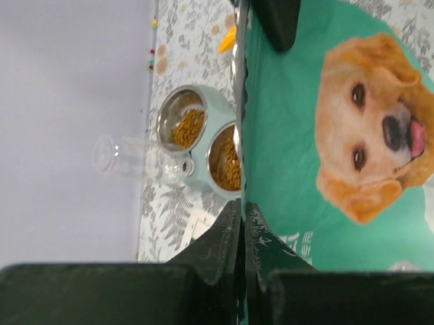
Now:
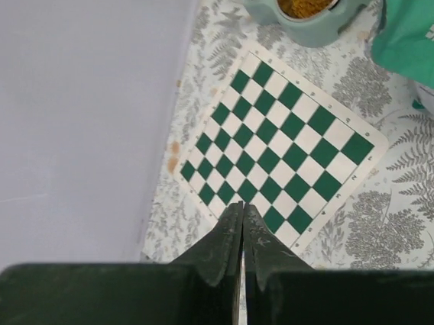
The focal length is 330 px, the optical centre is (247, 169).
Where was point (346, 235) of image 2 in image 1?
out of view
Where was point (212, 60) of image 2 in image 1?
[164, 231]
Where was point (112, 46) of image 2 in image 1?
[60, 245]
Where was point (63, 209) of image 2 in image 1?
out of view
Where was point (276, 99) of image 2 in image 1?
hidden
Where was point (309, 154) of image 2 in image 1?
hidden
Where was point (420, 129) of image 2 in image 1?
hidden
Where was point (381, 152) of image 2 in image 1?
hidden
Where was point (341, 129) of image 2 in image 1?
hidden
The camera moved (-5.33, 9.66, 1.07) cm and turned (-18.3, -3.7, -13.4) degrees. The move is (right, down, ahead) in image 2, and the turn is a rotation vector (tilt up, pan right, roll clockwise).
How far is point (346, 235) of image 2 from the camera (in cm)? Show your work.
Same point in image 1: out of view, so can't triangulate
Depth ≈ 49.5 cm
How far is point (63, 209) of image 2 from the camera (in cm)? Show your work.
Same point in image 1: out of view, so can't triangulate
Depth ≈ 64.1 cm
